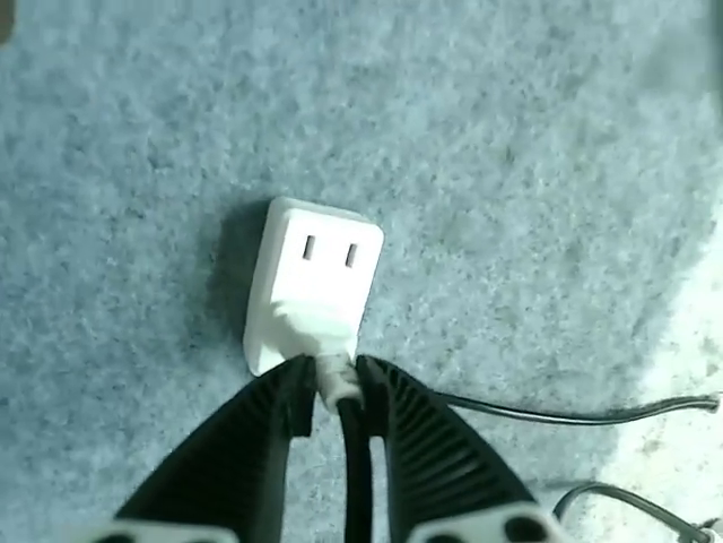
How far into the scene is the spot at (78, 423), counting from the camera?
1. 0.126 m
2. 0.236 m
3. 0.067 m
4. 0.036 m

1. 0.126 m

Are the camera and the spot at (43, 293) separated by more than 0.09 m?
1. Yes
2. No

1. Yes

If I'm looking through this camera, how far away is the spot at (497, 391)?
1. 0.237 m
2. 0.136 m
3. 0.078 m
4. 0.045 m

2. 0.136 m

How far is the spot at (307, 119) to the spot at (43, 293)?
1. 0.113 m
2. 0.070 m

2. 0.070 m

